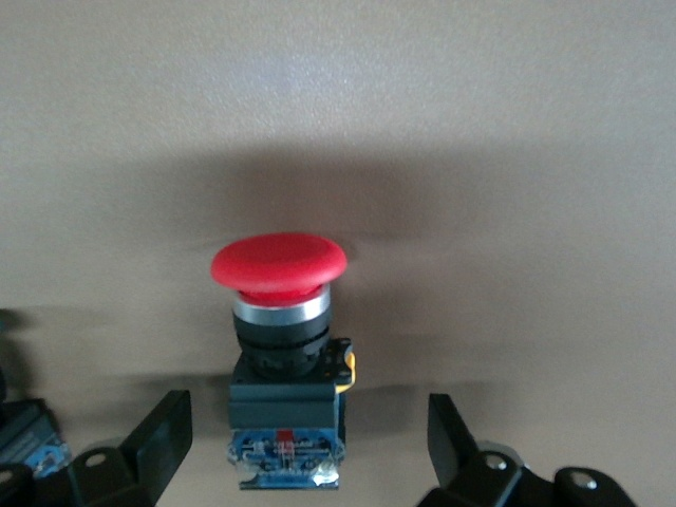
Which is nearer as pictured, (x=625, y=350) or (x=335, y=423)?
(x=335, y=423)

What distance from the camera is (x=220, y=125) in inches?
5.01

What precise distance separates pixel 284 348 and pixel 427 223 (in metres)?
0.061

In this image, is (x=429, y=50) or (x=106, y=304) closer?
(x=429, y=50)

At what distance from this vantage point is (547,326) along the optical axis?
145mm

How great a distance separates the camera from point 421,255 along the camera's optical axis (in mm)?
138

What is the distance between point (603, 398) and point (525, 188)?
0.289 feet

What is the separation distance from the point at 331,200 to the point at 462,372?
80mm

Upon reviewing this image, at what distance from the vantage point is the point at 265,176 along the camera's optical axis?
0.132m

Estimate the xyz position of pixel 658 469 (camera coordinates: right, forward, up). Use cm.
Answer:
(12.6, 16.2, -8.5)

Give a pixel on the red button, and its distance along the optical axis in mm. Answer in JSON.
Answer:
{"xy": [279, 360], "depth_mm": 119}

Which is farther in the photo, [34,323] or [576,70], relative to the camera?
[34,323]

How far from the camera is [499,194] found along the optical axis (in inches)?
5.22

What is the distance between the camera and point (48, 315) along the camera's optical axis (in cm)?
14.5

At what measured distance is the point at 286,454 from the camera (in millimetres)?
128

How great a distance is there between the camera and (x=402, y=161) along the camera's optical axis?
0.426 ft

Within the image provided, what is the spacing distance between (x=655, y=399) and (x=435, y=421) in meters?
0.089

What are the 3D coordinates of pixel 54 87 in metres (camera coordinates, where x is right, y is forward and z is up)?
(-0.088, 0.125, 0.052)
